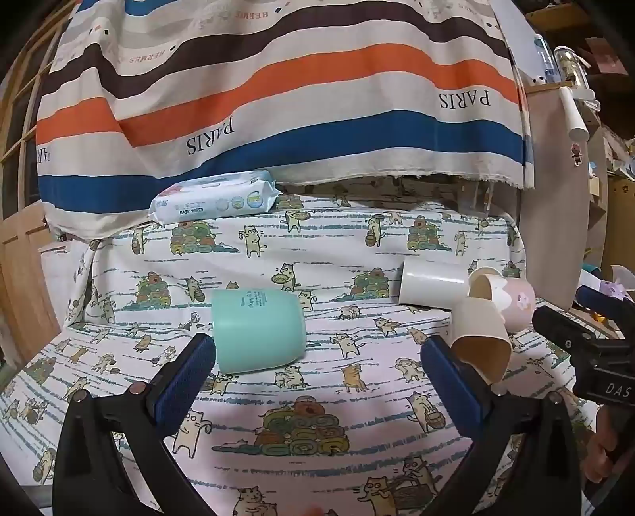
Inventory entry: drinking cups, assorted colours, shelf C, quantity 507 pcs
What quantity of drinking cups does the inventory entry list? 507 pcs
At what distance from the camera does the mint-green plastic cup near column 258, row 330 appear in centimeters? The camera is 21.5 centimetres from the mint-green plastic cup near column 258, row 330.
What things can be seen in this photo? Several cups, a packet of wipes, a striped cloth, a cat-print sheet, a wooden door with panes and black gripper parts are in view.
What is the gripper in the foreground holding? Nothing
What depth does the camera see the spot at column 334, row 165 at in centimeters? About 40.6 centimetres.
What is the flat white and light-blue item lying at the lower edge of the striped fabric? It looks like a soft plastic packet of wipes.
